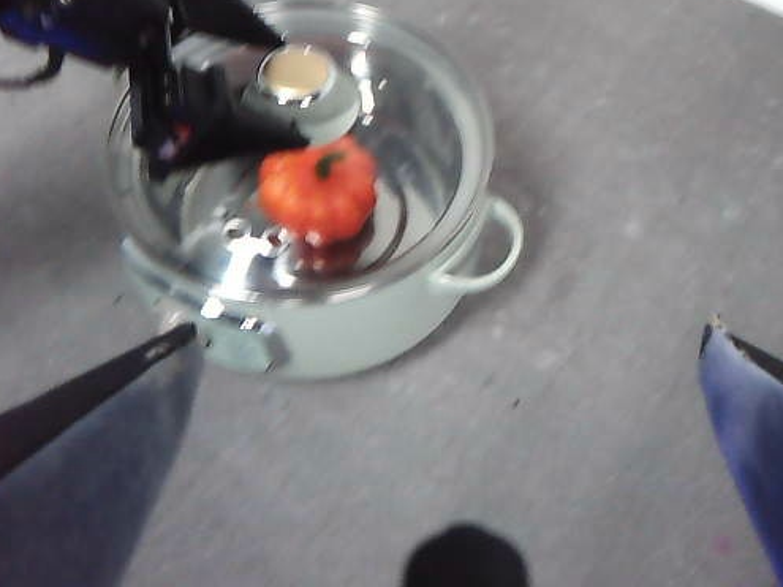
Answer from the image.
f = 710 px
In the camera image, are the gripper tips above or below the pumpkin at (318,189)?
below
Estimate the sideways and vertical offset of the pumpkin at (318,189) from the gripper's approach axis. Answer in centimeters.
left: 8.8 / down: 8.7
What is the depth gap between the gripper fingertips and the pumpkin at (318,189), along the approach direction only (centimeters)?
32.5
